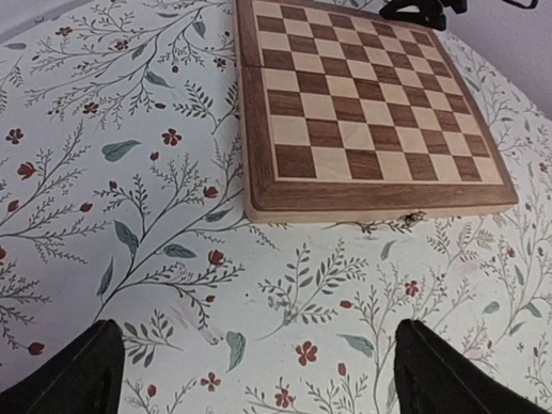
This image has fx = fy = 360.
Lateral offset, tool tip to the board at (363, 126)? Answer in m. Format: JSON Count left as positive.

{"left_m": -0.094}

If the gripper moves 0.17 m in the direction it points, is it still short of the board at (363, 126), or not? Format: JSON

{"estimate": true}

